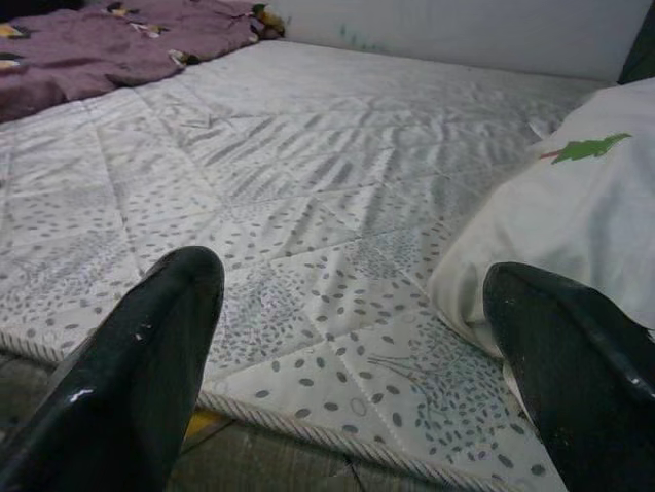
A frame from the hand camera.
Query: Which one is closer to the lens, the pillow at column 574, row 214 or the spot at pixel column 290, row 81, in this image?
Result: pillow at column 574, row 214
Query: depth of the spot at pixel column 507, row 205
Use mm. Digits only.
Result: 274
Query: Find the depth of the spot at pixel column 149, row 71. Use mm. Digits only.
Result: 859
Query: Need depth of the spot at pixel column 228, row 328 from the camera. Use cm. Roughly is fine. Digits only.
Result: 29
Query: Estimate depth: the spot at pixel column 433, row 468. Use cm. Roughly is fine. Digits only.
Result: 22
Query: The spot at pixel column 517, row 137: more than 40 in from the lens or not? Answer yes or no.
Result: No
